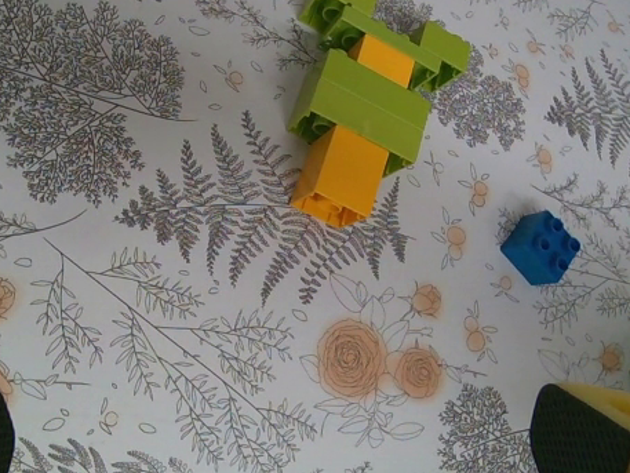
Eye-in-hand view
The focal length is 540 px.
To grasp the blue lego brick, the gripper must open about 37 millimetres.
